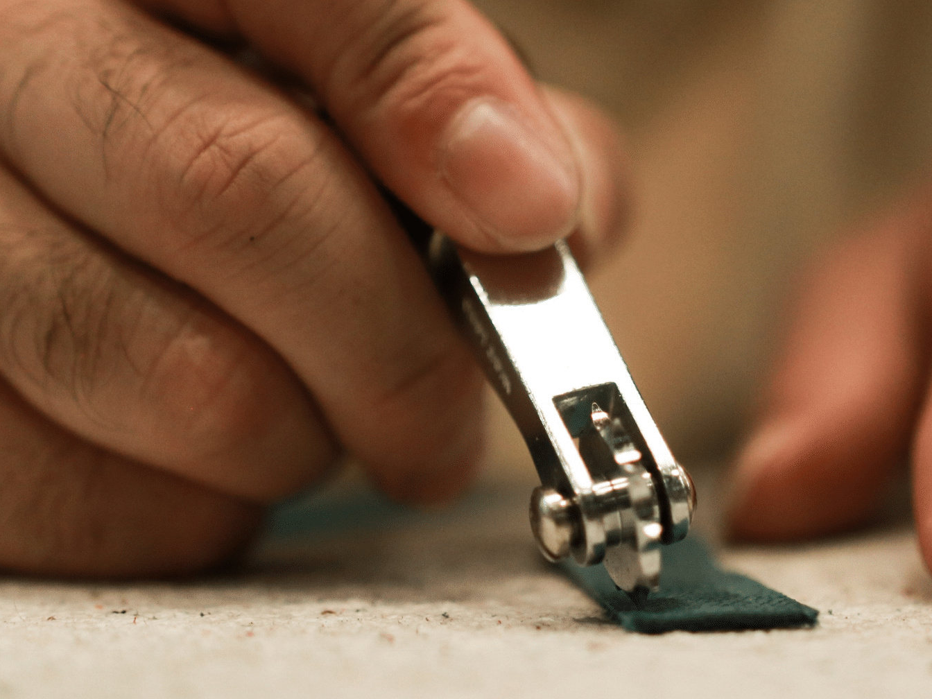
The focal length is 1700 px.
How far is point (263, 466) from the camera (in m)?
0.180
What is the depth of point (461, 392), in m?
0.182
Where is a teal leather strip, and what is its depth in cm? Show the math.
Pixel: (693, 596)
Endpoints: (566, 575), (819, 611)
Span in the image = sqrt((819 - 566)^2 + (611 - 575)^2) = 256 px
Actual span ≈ 2.3 cm
Depth = focal length * actual span / span in the image = 1700 * 2.3 / 256 = 15.3 cm
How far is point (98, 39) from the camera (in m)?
0.175
